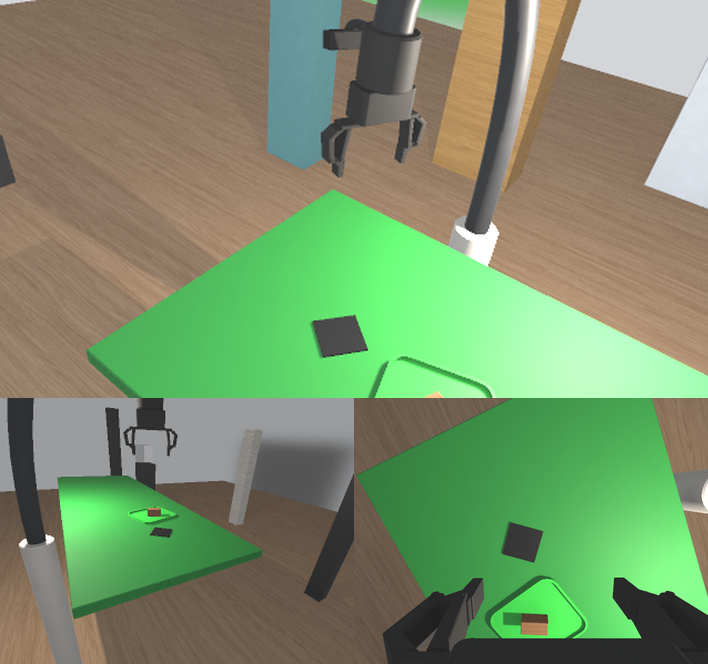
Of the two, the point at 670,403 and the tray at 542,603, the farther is the point at 670,403.
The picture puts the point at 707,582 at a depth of 49.7 inches.
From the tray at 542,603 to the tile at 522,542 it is 5.9 inches.
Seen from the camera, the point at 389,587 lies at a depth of 52.9 inches.
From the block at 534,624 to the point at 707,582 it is 54.3 inches.
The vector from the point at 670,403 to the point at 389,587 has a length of 78.5 inches.
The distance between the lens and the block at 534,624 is 16.9 inches.
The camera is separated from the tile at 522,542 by 16.8 inches.
